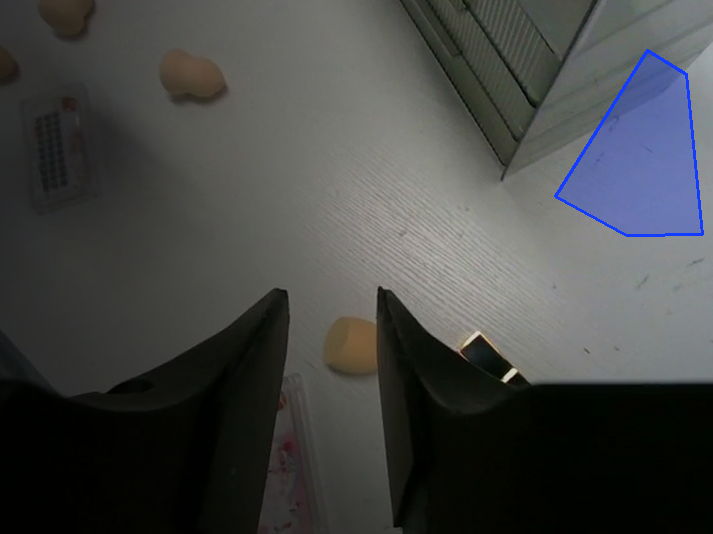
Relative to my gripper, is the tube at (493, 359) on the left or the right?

Right

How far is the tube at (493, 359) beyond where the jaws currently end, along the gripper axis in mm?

~74 mm

